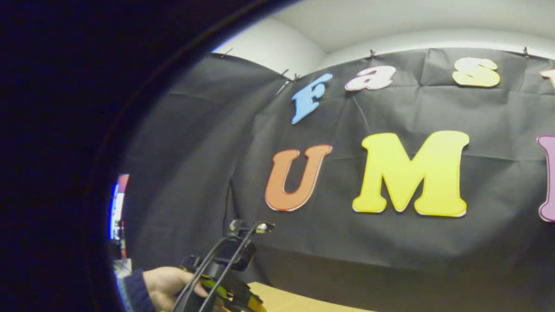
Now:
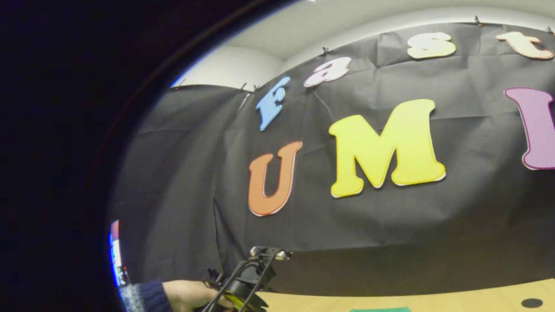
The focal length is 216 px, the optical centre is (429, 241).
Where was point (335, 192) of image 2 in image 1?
[356, 206]
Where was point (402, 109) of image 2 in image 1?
[437, 138]
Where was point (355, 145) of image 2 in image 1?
[385, 164]
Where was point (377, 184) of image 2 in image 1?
[400, 208]
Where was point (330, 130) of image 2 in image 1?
[363, 142]
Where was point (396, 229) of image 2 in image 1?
[408, 254]
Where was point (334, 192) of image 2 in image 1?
[356, 206]
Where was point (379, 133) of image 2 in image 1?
[410, 157]
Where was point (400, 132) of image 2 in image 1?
[430, 161]
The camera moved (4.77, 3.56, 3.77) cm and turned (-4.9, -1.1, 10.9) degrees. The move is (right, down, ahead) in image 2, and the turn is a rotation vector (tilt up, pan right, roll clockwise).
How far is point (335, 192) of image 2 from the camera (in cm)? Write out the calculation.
In image 1: (356, 206)
Lens distortion: too large to triangulate
Estimated depth ~ 59.5 cm
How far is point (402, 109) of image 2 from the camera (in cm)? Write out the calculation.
In image 1: (437, 138)
Lens distortion: too large to triangulate
Estimated depth ~ 55.1 cm
